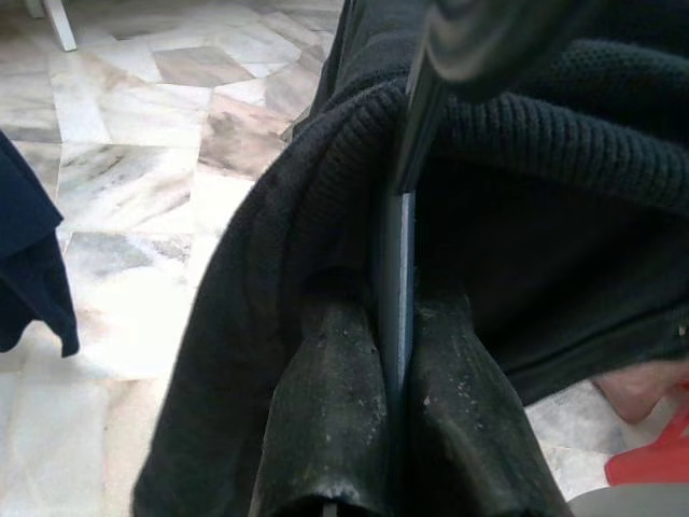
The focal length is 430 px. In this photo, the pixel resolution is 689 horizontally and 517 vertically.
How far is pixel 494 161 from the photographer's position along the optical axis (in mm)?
71

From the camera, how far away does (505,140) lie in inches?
2.69

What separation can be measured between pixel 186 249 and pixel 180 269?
0.190ft

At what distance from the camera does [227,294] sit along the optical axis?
10.0cm

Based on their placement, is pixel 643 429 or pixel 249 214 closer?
pixel 249 214

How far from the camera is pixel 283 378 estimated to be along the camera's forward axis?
0.065 meters

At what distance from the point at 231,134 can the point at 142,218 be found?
1.270 ft

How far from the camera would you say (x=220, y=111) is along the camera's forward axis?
51.60 inches

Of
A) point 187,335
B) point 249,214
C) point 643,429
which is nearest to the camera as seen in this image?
point 249,214

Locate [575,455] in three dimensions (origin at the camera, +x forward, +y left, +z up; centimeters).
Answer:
(86.2, -46.3, -38.6)

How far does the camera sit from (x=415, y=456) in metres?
0.060

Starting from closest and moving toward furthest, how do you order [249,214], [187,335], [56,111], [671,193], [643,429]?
1. [671,193]
2. [249,214]
3. [187,335]
4. [643,429]
5. [56,111]

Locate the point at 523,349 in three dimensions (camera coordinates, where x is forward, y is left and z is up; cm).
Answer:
(11.2, -4.7, -2.3)

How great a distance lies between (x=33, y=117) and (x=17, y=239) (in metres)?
0.966

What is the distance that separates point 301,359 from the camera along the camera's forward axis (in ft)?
0.214

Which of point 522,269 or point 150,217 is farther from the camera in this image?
point 150,217

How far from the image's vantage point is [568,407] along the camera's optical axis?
3.018 ft

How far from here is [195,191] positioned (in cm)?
110.3

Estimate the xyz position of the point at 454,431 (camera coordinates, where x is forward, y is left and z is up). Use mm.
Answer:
(55, -14, -22)

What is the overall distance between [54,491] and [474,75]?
879mm

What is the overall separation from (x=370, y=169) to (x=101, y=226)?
107.9 centimetres

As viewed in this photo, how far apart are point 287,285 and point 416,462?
0.148ft

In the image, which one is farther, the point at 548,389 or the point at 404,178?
the point at 548,389
